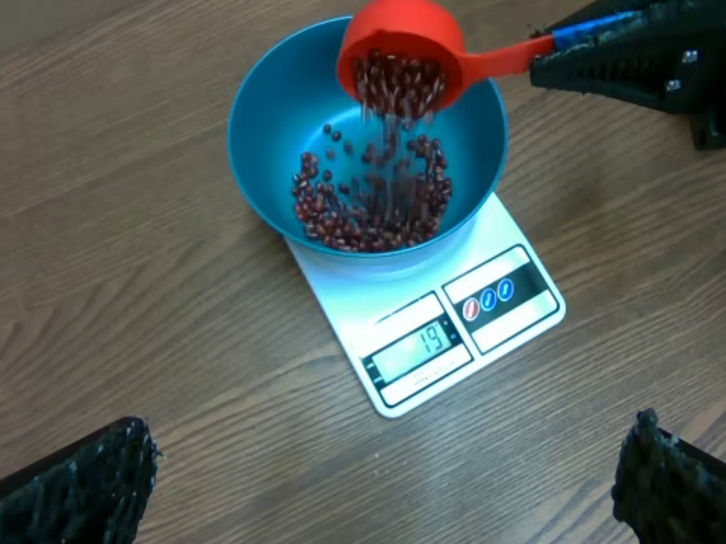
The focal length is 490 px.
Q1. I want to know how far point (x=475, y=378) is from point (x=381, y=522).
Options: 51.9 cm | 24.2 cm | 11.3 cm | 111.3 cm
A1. 11.3 cm

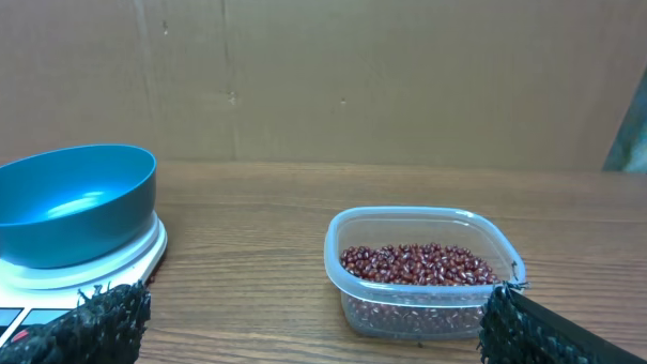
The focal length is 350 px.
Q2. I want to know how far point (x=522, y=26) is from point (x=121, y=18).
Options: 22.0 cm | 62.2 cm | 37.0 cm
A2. 62.2 cm

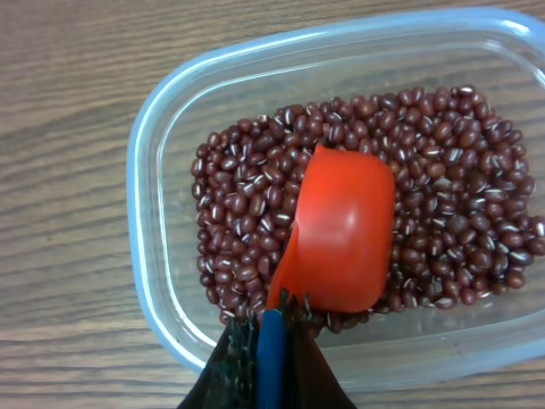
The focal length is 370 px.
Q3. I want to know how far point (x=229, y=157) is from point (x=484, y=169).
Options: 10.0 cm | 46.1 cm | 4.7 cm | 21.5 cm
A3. 10.0 cm

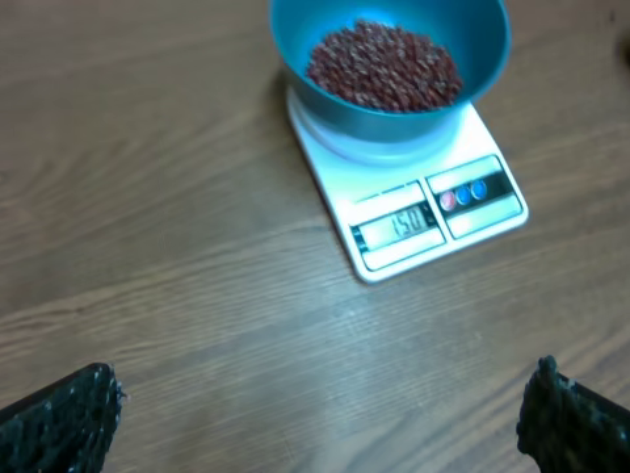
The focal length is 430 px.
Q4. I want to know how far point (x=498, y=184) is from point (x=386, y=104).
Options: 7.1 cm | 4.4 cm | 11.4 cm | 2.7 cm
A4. 11.4 cm

